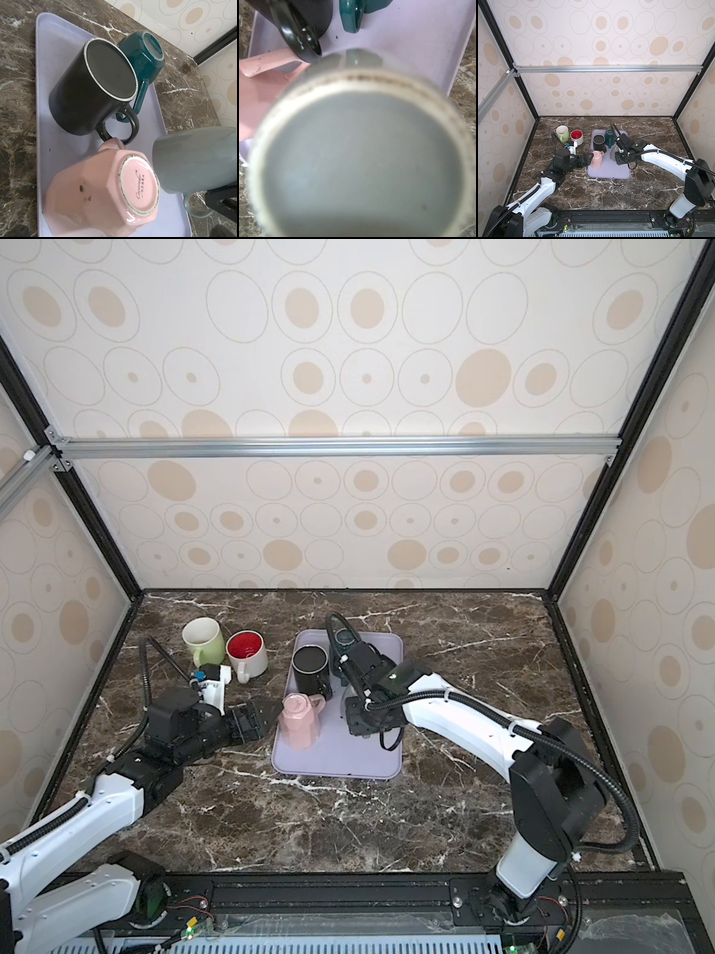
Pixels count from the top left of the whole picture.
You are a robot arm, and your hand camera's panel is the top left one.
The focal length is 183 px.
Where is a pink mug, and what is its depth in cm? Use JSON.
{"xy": [100, 195], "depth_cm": 14.0}
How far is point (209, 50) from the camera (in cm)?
77.1
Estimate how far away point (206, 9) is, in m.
0.603
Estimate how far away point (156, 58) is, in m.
0.262
